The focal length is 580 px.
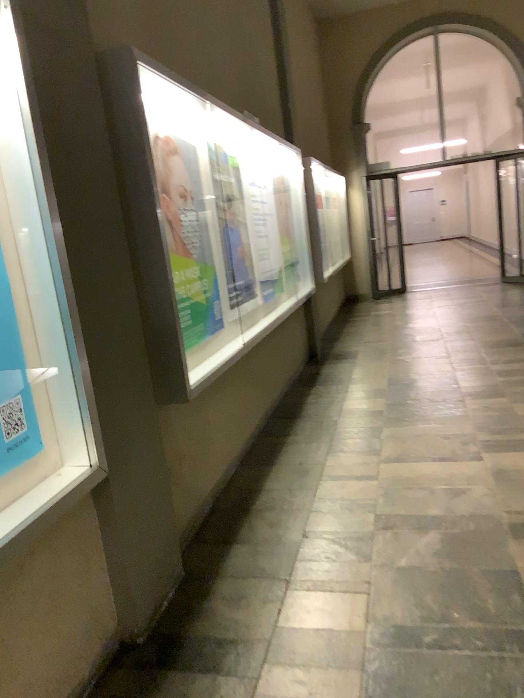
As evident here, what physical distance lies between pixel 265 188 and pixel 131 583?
10.4 feet

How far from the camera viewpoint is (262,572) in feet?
8.18

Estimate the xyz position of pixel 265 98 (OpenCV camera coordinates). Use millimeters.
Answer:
(33, -2015, 4793)

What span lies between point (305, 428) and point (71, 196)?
2.74 meters

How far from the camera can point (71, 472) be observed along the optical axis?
1.82 m

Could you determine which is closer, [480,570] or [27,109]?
[27,109]

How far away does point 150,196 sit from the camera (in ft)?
7.85

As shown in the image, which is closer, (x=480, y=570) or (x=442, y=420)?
(x=480, y=570)

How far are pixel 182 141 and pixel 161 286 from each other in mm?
962

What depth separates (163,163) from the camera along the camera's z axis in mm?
2893

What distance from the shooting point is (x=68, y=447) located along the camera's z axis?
5.98ft

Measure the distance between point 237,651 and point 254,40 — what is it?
14.6ft

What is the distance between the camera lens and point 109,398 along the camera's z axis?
207cm

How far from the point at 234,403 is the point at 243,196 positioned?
143 cm

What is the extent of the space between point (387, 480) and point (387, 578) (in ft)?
2.98

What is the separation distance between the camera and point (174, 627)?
7.29 feet

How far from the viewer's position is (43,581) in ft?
5.71

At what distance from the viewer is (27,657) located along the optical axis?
5.46 ft

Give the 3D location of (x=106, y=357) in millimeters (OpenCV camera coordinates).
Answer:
(-556, 57, 2084)

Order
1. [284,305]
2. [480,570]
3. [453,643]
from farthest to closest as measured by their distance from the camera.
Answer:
[284,305]
[480,570]
[453,643]

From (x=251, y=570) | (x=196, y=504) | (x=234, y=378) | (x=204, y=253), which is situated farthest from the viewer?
(x=234, y=378)

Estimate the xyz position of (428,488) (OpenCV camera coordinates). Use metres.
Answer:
(0.89, 0.78, 3.06)

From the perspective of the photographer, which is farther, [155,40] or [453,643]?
[155,40]
